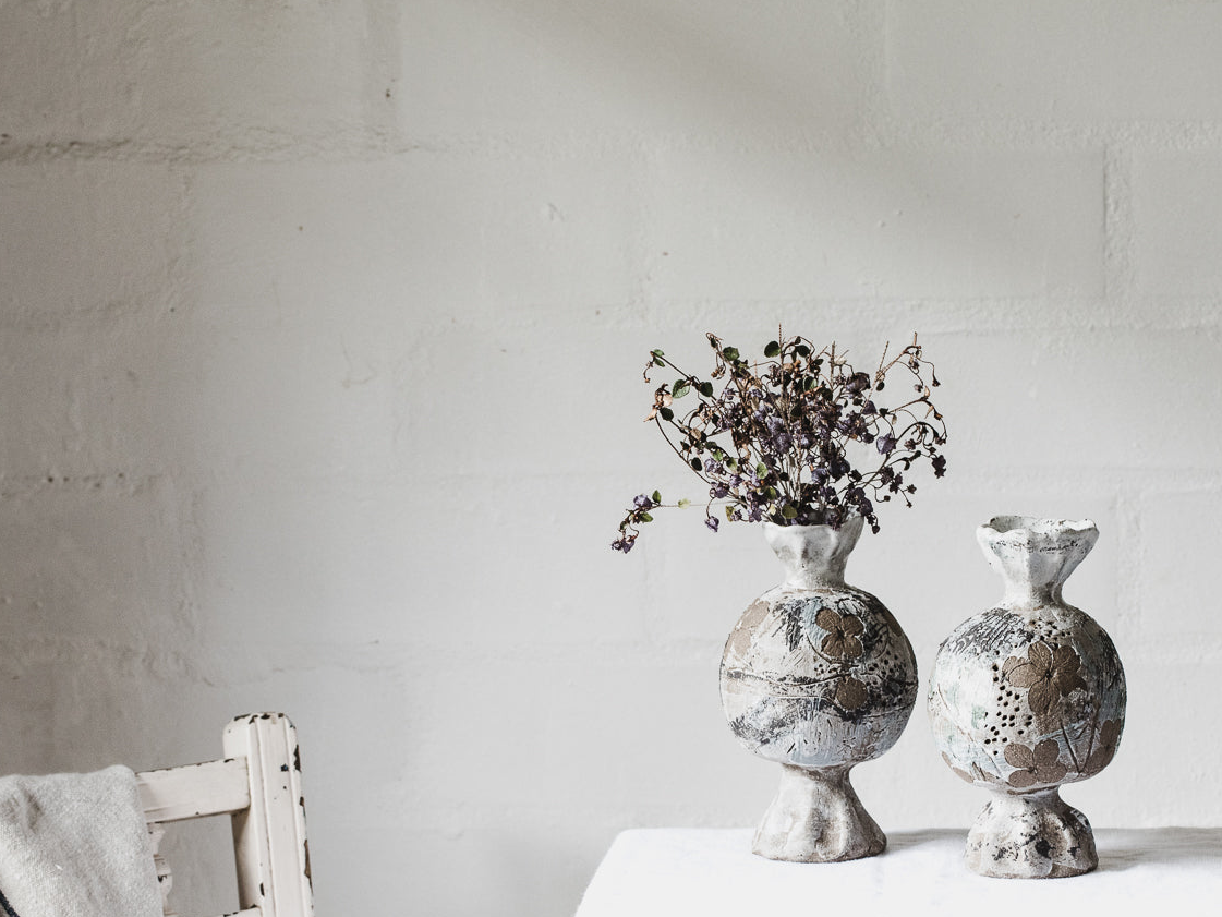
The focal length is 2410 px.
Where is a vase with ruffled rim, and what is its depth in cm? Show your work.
Pixel: (1030, 702)
Endpoints: (1027, 875), (1033, 519)
Span in the image = sqrt((1033 - 1027)^2 + (875 - 519)^2) = 356 px
Actual span: about 16.8 cm
Distance from the camera = focal length * actual span / span in the image = 2410 * 16.8 / 356 = 113.7 cm
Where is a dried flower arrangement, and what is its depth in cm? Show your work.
Pixel: (793, 433)
Endpoints: (668, 444), (944, 426)
Span in the image = sqrt((944 - 668)^2 + (444 - 426)^2) = 277 px
Actual span: about 13.5 cm
Distance from the camera = focal length * actual span / span in the image = 2410 * 13.5 / 277 = 117.5 cm
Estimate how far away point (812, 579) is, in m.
1.190
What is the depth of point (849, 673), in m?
1.163
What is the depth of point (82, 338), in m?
1.449
